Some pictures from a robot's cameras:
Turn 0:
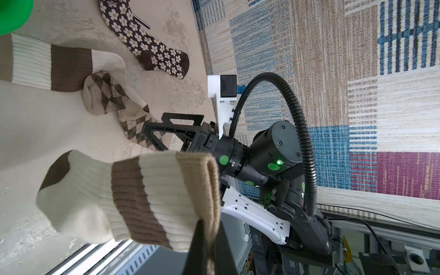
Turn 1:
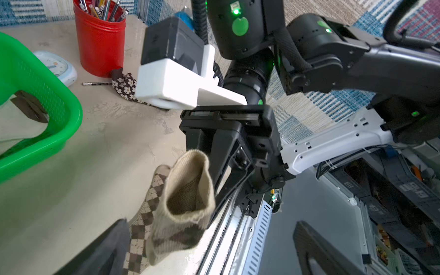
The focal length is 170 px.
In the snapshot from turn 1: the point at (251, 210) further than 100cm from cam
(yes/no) no
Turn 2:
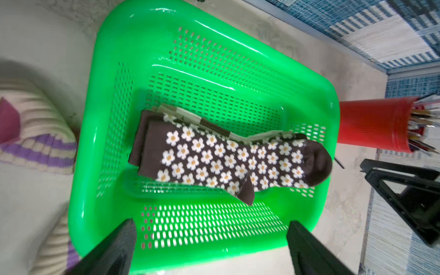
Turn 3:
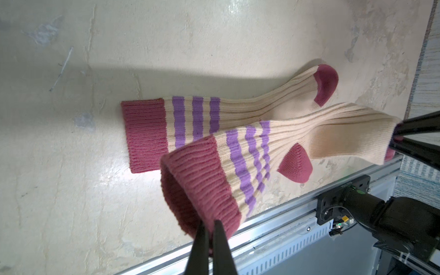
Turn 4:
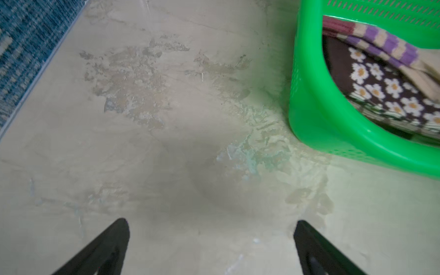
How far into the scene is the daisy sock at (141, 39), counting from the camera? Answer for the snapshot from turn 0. 41.6cm
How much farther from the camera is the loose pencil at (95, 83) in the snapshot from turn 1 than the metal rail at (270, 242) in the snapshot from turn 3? 11.5cm
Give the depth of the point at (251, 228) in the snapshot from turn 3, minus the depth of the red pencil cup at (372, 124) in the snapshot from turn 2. -7.2cm
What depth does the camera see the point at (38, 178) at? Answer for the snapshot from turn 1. 28.8cm
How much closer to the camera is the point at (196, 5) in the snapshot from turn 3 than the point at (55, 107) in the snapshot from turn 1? 14.1cm
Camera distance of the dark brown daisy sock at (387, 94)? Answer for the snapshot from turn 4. 16.7cm
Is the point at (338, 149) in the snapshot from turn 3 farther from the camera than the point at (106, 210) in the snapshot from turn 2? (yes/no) yes
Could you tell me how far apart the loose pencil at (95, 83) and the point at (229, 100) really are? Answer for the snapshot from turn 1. 45.4cm
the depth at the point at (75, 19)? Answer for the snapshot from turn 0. 30.9cm
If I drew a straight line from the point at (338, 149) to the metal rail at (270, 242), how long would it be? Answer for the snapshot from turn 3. 20.8cm
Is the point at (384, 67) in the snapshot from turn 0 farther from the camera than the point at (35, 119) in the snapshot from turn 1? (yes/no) yes
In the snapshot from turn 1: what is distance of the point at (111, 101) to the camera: 43.2cm
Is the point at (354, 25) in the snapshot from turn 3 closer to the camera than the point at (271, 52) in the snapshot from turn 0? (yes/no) yes
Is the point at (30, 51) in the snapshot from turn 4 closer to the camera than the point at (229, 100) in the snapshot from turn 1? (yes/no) no
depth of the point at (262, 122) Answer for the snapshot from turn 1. 15.0cm
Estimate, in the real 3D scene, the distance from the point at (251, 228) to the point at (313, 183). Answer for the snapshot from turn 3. 15.6cm
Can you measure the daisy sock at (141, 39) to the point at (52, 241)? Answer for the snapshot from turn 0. 43.0cm
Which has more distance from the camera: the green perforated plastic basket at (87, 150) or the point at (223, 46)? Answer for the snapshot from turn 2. the point at (223, 46)
